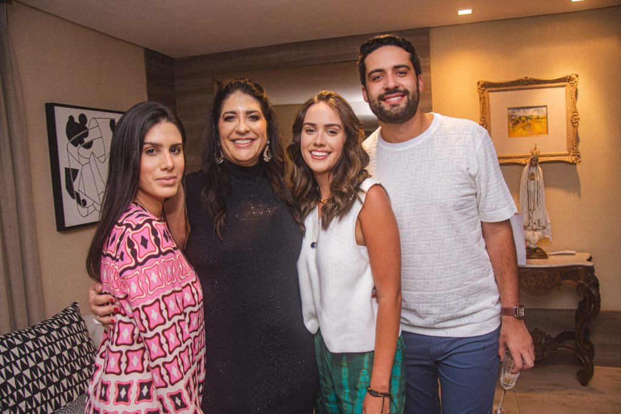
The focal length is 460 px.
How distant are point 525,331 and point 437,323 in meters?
0.33

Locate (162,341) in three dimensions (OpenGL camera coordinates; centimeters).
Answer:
(-34, -31, -106)

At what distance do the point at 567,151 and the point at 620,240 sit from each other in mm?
850

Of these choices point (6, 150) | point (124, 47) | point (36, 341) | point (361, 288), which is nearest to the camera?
point (361, 288)

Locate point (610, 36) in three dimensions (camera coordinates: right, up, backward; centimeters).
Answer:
(240, 137, -364)

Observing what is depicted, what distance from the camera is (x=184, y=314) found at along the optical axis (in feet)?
3.72

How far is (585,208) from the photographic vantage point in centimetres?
382

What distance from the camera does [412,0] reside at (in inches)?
126

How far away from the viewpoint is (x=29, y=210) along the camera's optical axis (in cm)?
282

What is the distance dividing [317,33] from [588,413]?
3534 mm

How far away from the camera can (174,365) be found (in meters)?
1.08

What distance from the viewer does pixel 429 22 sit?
3799 millimetres

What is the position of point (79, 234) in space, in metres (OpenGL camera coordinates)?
(-1.72, -0.21, -3.40)

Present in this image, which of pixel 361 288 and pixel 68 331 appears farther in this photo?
pixel 68 331

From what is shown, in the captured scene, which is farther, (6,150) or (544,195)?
(544,195)

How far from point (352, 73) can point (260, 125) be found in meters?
2.91

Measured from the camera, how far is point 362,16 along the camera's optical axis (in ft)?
11.6

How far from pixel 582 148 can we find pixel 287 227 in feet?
10.8

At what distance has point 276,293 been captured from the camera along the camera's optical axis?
146 cm

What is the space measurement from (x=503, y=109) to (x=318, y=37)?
1739mm

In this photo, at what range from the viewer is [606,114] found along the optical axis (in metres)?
3.72

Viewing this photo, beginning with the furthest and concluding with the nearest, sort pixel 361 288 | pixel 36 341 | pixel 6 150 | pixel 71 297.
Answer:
pixel 71 297, pixel 6 150, pixel 36 341, pixel 361 288

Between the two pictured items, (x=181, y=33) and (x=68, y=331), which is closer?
(x=68, y=331)
